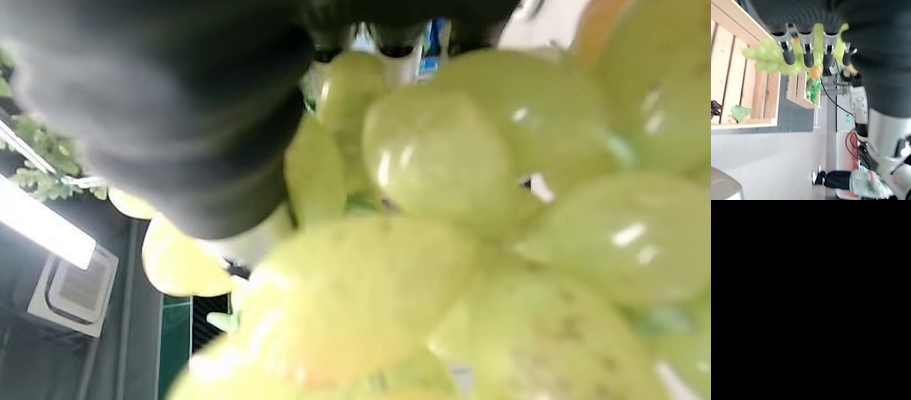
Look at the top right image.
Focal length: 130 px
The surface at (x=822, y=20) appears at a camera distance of 7.2 cm.
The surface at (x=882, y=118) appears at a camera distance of 8.1 cm.
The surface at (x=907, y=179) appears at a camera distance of 24.7 cm.
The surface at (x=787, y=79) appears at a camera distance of 72.2 cm.
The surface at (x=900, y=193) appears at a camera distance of 25.1 cm.
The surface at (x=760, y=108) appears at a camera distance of 42.1 cm.
